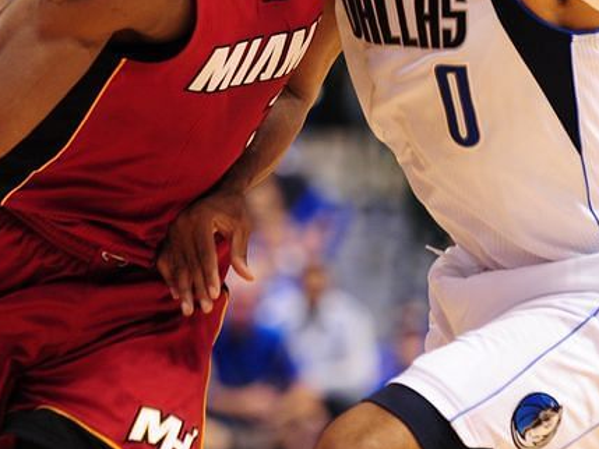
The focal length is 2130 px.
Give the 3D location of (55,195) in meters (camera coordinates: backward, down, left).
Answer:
(-4.60, -0.06, 0.53)

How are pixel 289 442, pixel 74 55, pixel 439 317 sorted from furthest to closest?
pixel 289 442
pixel 439 317
pixel 74 55

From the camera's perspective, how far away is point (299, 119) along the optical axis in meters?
5.18

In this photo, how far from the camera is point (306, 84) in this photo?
204 inches

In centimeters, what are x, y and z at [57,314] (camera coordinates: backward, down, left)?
(-457, 19, 52)

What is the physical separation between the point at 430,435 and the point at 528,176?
0.67 meters

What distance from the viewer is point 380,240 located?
13740mm

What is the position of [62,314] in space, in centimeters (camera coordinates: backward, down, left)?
(-458, 19, 51)

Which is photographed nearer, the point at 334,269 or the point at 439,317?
the point at 439,317

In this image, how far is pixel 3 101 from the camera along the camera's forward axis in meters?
4.15

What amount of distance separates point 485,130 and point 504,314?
0.40 meters

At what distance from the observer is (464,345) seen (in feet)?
14.4

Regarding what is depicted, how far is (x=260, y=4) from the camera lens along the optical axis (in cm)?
450

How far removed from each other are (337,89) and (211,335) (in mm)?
9573

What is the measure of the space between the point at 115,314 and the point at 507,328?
854 mm

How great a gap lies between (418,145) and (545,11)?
48cm

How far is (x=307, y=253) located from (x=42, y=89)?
8.11m

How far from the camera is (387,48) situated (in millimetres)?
4707

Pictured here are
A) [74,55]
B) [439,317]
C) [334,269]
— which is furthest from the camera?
[334,269]

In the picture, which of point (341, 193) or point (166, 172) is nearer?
point (166, 172)

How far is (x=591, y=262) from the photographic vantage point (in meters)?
4.56

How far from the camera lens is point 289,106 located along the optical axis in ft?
17.0

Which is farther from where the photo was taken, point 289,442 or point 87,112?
point 289,442
